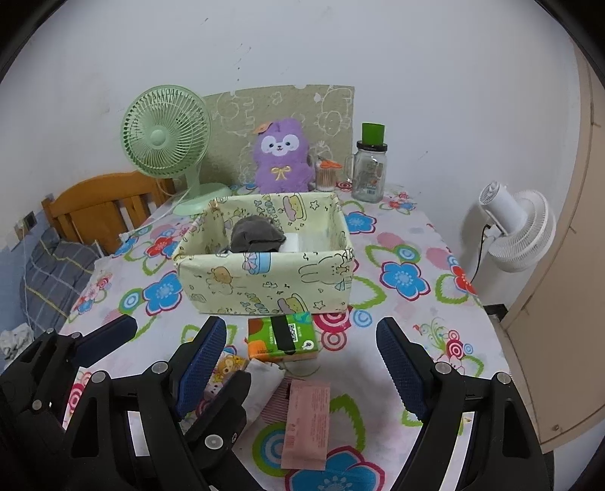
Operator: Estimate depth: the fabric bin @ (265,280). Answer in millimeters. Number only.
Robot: 235
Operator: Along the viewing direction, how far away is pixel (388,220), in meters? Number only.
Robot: 0.464
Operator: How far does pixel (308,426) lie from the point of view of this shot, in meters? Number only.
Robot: 0.170
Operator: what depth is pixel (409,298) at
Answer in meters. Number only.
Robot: 0.296
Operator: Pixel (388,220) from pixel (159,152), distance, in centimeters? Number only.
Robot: 50.5
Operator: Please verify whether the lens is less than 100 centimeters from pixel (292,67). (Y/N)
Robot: Y.
